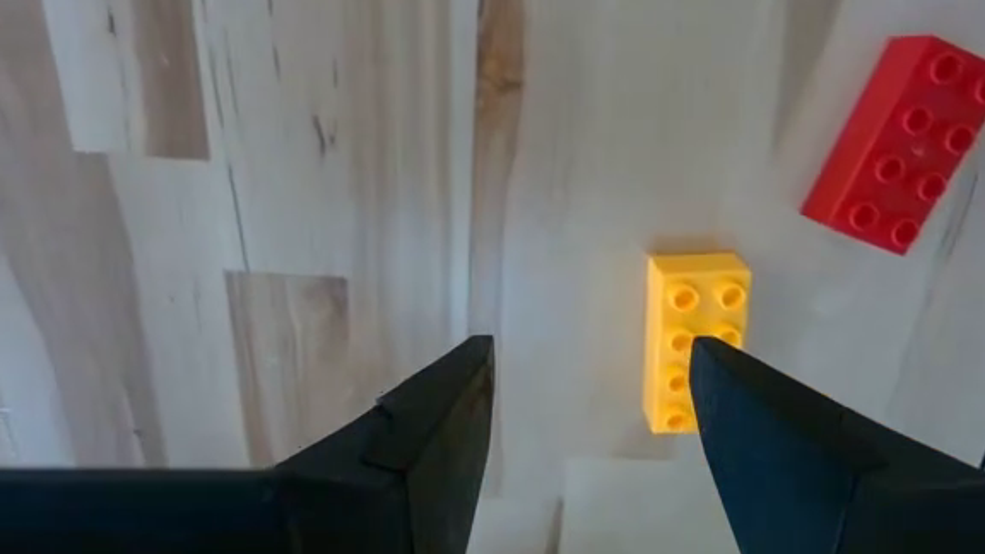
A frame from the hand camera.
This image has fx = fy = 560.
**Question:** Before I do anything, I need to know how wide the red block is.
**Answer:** 3.7 cm.

